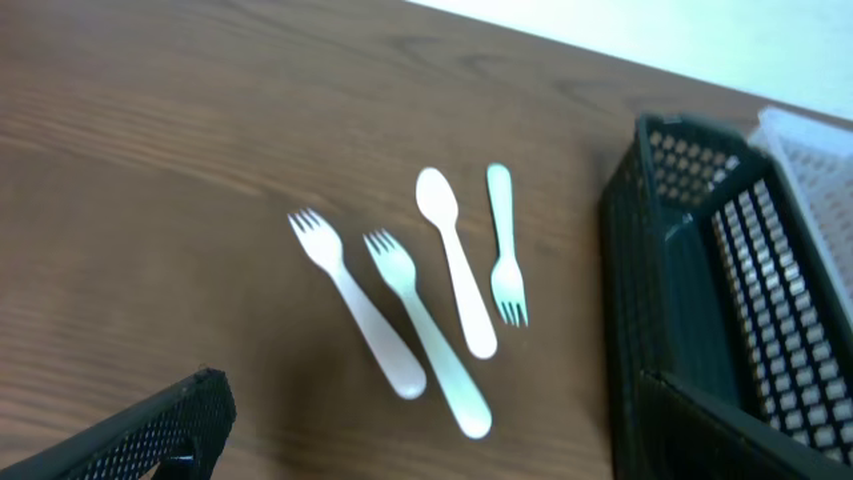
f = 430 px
Query: What forward advance puts the fingertips level with the black container @ x=724, y=314? Answer in centimeters. Just the number.
Result: 22.6
Query: Should the end effector go left or right so it's aligned with the black container @ x=724, y=314?
Result: right
Query: Tell me the gap between the fingertips and the white spoon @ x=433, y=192. Answer in centimeters. Just the number.
Result: 28.0
Query: Give the along-axis distance from the fingertip plane to the white fork @ x=508, y=284. Answer in centimeters. Just the number.
Result: 21.3
Query: Does the white fork @ x=508, y=284 sit on the left-hand side of the gripper in this picture? (yes/no)
Result: No.
